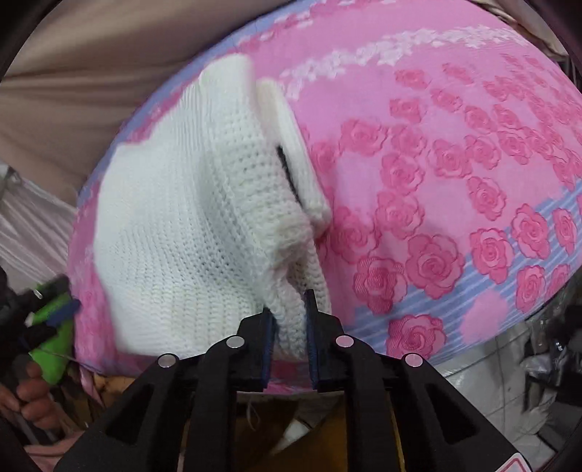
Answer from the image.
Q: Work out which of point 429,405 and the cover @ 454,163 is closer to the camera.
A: Point 429,405
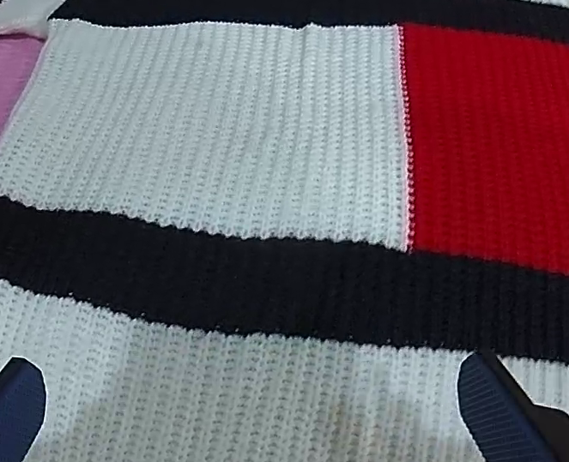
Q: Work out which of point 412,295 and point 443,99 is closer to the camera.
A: Point 412,295
